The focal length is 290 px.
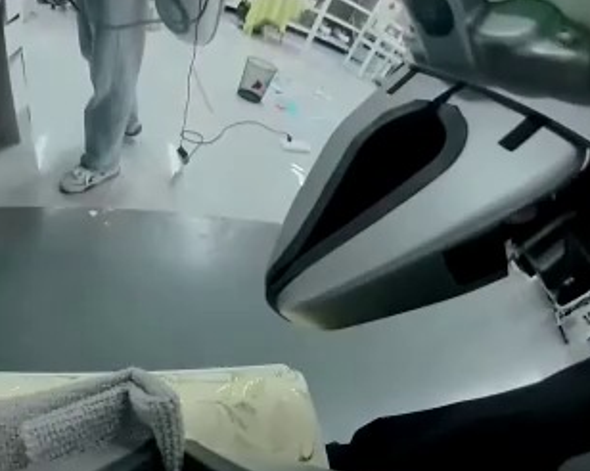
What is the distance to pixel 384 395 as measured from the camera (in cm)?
71.1

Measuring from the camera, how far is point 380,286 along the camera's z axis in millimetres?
86

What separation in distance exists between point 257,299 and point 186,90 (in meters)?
1.768

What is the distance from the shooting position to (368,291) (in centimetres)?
8.8

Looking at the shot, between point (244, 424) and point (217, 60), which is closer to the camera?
point (244, 424)

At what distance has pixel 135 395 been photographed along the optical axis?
0.083m

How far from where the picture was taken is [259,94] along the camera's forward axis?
2240 mm

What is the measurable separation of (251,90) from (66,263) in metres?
2.099

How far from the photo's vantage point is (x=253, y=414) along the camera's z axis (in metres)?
0.119

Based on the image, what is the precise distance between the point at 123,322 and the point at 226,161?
1.191 metres

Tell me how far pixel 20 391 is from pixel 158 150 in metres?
1.449

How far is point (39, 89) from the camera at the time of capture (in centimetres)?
122.4

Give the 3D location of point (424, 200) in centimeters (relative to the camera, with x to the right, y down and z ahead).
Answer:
(3.7, -1.1, 8.9)

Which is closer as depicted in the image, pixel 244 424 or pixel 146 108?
pixel 244 424

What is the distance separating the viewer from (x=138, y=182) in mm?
1126

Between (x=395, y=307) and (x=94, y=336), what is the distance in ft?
1.742

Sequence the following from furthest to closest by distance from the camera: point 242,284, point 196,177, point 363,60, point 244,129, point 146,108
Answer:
point 363,60
point 244,129
point 146,108
point 196,177
point 242,284

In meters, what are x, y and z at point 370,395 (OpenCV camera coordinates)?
(0.211, 0.376, 0.688)

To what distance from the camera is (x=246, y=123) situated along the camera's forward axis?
6.245ft

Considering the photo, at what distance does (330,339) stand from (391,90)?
2.204 feet

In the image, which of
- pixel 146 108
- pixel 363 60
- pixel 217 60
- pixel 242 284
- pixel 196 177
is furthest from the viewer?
pixel 363 60

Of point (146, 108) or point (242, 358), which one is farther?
point (146, 108)

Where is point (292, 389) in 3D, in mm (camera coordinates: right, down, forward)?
(3, 81, 146)
